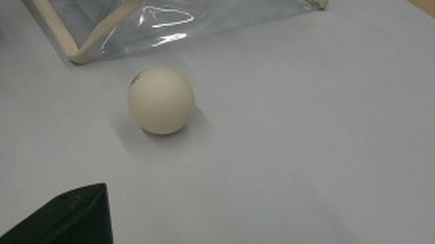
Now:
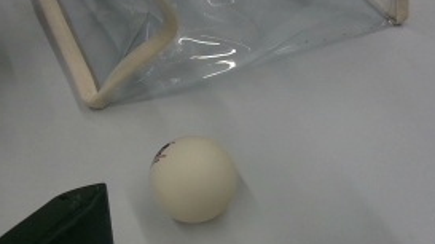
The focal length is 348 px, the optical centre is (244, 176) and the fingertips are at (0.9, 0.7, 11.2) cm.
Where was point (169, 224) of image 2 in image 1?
[143, 138]
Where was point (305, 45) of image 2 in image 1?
[247, 21]
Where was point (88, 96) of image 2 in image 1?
[71, 52]
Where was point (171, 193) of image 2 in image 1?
[143, 109]
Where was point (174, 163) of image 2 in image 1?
[147, 84]
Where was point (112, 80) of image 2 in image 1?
[92, 38]
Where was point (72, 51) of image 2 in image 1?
[54, 21]
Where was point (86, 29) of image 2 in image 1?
[64, 6]
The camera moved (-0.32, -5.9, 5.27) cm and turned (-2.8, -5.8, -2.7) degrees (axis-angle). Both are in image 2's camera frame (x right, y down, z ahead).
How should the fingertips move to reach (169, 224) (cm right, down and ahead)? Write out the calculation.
Match in image 1: (143, 138)
Lens distortion: small
With the camera's turn undone = (143, 138) rotated by (2.8, 5.8, 2.7) degrees = (182, 118)
Disparity in y = 118 - 224 = -106 px
Pixels from centre = 118 - 176 = -58 px
Depth = (focal length × move down - pixels from centre × move ahead) / disparity = (348 × (-5.9) - (-58) × 5.27) / (-106) = (-2053.2 - (-305.66)) / (-106) = -1747.54 / (-106) = 16.5 cm
Right of the camera = (x - centre x) × depth / focal length = (169 - 244) × 16.5 / 348 = -3.6 cm
Down from the camera = (y - centre y) × depth / focal length = (224 - 176) × 16.5 / 348 = 2.3 cm
From the fingertips = (right, down, depth) - fingertips = (-3.6, 2.3, 16.5) - (0.9, 0.7, 11.2) = (-4.5, 1.6, 5.3) cm
Is that point where the fingertips would close? no
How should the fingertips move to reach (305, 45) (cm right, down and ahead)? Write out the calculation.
Match in image 1: (247, 21)
Lens distortion: small
With the camera's turn undone = (247, 21) rotated by (2.8, 5.8, 2.7) degrees = (291, 0)
Disparity in y = 0 - 45 = -45 px
Pixels from centre = 0 - 176 = -176 px
Depth = (focal length × move down - pixels from centre × move ahead) / disparity = (348 × (-5.9) - (-176) × 5.27) / (-45) = (-2053.2 - (-927.52)) / (-45) = -1125.68 / (-45) = 25.0 cm
Right of the camera = (x - centre x) × depth / focal length = (305 - 244) × 25.0 / 348 = 4.4 cm
Down from the camera = (y - centre y) × depth / focal length = (45 - 176) × 25.0 / 348 = -9.4 cm
From the fingertips = (right, down, depth) - fingertips = (4.4, -9.4, 25.0) - (0.9, 0.7, 11.2) = (3.5, -10.1, 13.8) cm
Is that point where the fingertips would close? no
